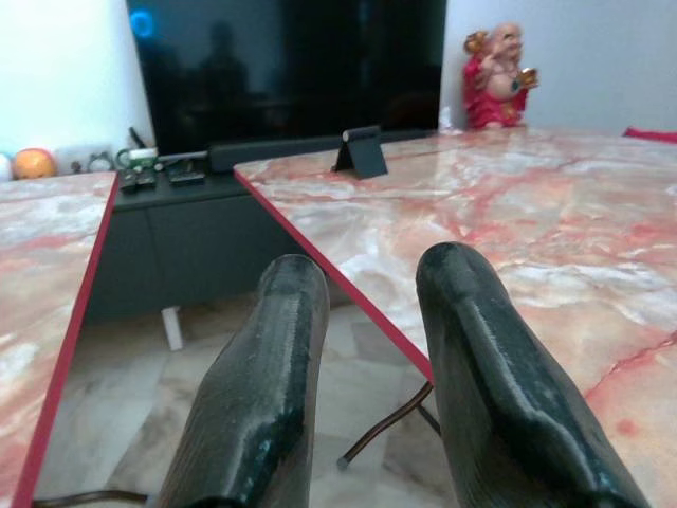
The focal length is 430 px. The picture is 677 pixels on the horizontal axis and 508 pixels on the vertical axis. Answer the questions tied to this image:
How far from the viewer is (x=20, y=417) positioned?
0.27 meters

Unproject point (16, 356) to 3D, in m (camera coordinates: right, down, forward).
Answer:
(-0.250, 0.078, 0.326)

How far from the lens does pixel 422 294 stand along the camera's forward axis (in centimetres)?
10.4

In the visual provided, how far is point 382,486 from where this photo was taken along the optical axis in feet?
3.33

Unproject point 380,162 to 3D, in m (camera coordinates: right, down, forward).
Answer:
(0.064, -0.160, 0.749)

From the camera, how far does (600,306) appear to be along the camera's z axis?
14.12 inches

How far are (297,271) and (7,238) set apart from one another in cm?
61.6

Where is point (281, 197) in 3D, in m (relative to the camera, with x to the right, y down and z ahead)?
(-0.094, -0.087, 0.661)

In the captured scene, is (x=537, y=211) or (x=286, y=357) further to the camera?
(x=537, y=211)

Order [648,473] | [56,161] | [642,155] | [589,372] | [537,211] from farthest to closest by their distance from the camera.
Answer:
[56,161]
[642,155]
[537,211]
[589,372]
[648,473]

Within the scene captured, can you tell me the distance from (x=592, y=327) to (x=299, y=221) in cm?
35.4

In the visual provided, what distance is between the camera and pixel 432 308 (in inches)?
3.69

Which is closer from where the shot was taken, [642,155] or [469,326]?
[469,326]

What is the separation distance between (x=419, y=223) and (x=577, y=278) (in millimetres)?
193

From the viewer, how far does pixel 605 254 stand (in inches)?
17.36

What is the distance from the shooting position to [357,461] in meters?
1.08

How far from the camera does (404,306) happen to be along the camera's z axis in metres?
0.37

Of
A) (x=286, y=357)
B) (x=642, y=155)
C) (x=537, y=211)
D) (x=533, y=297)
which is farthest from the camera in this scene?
(x=642, y=155)

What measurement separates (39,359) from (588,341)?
41.1 centimetres

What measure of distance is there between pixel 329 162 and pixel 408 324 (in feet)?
1.87

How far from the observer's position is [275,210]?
0.62m

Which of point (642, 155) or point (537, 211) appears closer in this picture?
point (537, 211)

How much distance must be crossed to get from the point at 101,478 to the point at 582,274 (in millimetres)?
1139
